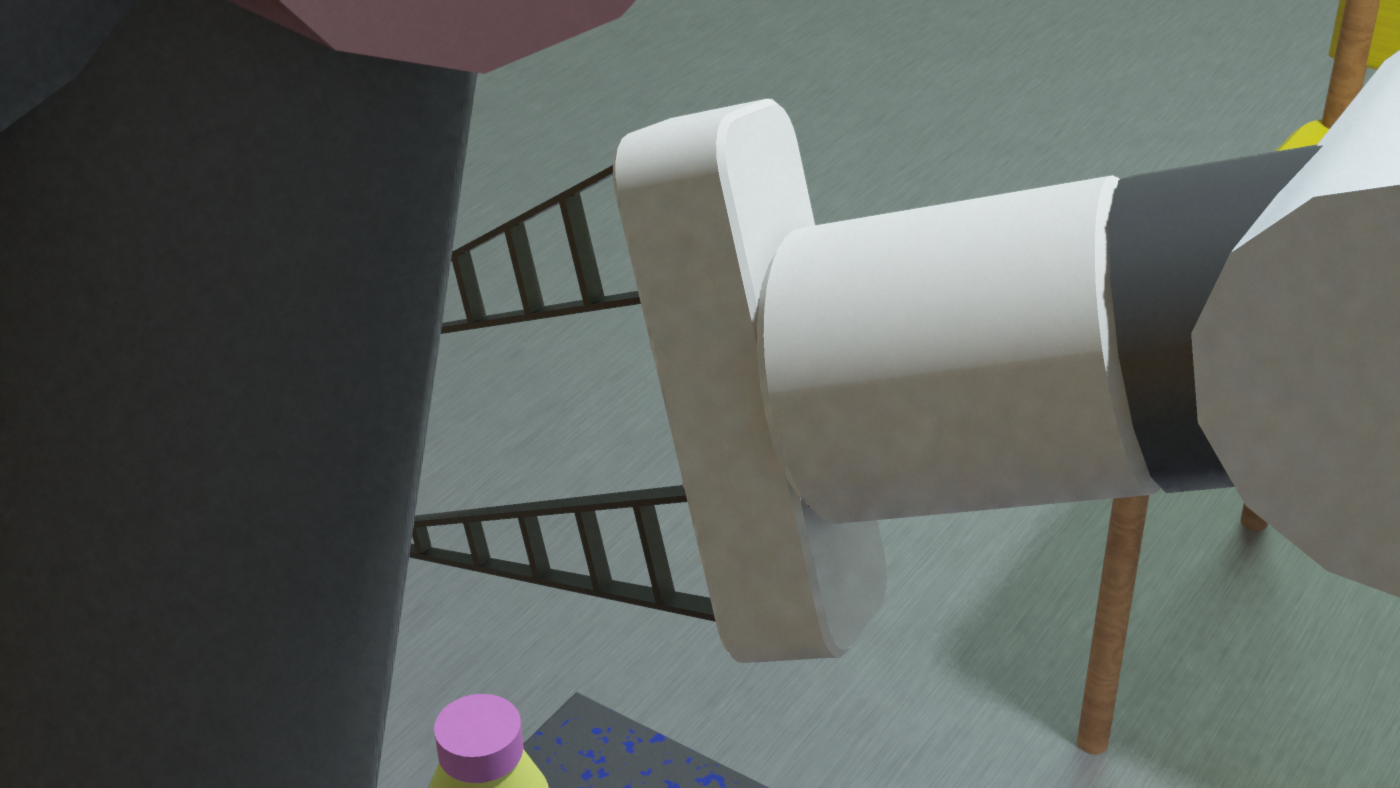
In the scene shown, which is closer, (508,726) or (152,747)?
(152,747)

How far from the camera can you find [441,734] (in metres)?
0.62

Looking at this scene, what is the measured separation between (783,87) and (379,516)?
253.5 cm

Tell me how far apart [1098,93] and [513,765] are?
2.24m

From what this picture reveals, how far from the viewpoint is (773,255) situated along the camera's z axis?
41.1 centimetres

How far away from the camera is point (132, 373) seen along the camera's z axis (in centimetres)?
20.6

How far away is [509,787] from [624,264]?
5.609 feet

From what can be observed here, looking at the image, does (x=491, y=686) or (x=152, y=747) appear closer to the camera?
(x=152, y=747)

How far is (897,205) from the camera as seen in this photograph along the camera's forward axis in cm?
241.9

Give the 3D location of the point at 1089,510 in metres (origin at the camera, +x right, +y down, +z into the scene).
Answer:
(0.410, 0.123, 1.884)

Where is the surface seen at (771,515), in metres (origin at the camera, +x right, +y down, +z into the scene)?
(0.016, 0.028, 0.410)

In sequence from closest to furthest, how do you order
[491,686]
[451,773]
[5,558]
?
[5,558] < [451,773] < [491,686]

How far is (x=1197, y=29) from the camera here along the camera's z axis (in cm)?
286.6

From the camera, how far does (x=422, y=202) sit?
0.22m

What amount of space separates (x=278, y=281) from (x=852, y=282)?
0.20 m

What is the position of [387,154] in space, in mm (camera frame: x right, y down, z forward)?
(-37, -28, 210)

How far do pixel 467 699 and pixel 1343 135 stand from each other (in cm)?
38.3

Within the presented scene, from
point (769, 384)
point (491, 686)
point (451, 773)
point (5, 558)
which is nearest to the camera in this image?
point (5, 558)

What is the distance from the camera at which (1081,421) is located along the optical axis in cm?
36.7

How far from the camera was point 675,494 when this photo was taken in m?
0.44

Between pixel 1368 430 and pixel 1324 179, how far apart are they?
4.9 cm

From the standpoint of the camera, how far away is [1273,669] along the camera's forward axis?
168.7 cm

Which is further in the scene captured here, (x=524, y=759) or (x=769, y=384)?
(x=524, y=759)
